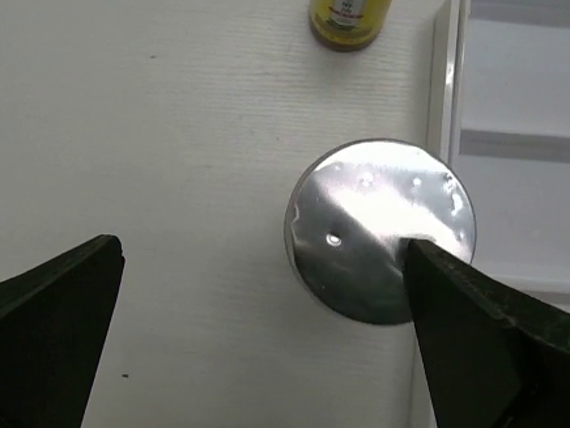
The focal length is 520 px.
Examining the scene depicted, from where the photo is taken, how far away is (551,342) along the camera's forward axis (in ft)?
0.25

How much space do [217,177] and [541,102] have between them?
193 millimetres

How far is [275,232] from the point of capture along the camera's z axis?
30.4 centimetres

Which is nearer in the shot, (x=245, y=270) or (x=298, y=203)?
(x=298, y=203)

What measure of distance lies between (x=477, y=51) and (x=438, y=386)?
230mm

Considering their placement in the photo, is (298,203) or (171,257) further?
(171,257)

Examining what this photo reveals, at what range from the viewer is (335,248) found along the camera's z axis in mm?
156

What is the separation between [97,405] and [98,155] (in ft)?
0.49

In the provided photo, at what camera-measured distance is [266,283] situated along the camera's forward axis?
305 mm

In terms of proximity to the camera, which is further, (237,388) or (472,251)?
(237,388)

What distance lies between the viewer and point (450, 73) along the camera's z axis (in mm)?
260

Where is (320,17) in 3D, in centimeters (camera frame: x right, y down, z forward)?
(1.9, -10.5, 27.0)

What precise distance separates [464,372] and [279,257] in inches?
8.05

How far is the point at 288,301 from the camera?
0.30 metres

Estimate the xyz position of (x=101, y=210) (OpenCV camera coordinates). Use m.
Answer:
(-0.110, -0.002, 0.306)

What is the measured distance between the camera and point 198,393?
0.31 meters

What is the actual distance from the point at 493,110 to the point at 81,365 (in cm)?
25.8

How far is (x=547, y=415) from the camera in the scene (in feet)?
0.23

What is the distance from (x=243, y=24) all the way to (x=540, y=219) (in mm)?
208

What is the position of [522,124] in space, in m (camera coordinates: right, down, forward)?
(0.137, -0.051, 0.294)

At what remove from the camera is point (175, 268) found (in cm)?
30.5
